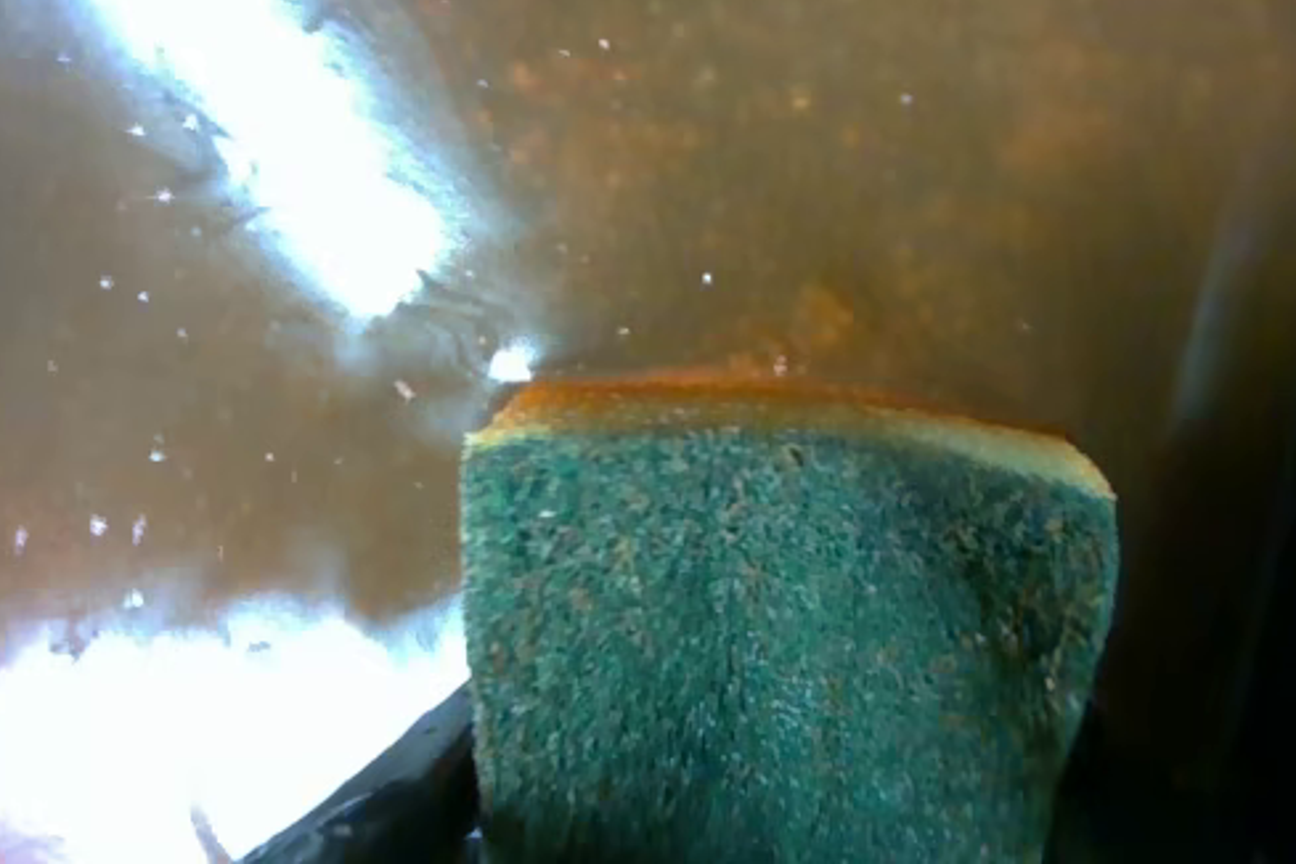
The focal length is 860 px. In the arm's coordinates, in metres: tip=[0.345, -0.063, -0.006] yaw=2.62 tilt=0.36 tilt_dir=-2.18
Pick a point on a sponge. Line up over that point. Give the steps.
Sponge: pixel (783, 626)
Going straight down, the gripper lands at: (763, 693)
Error right in the picture ≈ 0.001 m
Error up in the picture ≈ 0.019 m
Picture right, in the arm's axes = (cos(yaw), sin(yaw)) = (cos(2.62), sin(2.62)) = (-0.867, 0.498)
Picture up, in the arm's axes = (-sin(yaw), cos(yaw)) = (-0.498, -0.867)
Move = error right × picture right + error up × picture up = 0.001 × (-0.867, 0.498) + 0.019 × (-0.498, -0.867) = (-0.010, -0.016) m
Target = tip + move = (0.345, -0.063) + (-0.010, -0.016) = (0.335, -0.079) m
Length of the move = √((-0.010)² + (-0.016)²) = 0.019 m
Lined up already (within 0.02 m)? 0.019 < 0.02, so yes
